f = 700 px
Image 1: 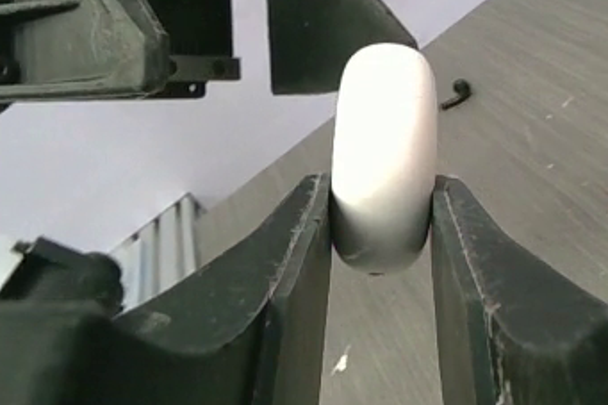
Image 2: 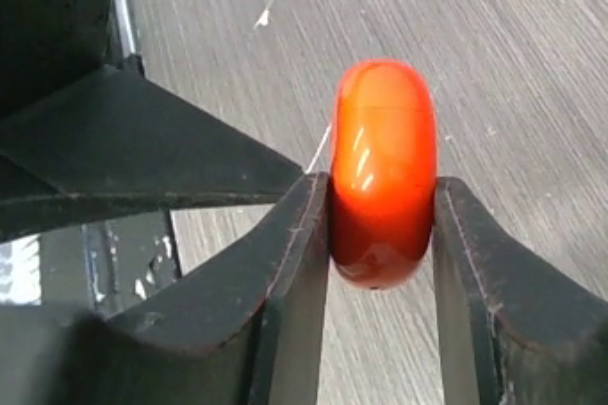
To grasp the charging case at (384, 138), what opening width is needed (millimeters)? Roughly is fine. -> 20 mm
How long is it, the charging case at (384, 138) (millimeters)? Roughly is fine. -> 45 mm
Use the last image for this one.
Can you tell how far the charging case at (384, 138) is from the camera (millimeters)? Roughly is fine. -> 131 mm
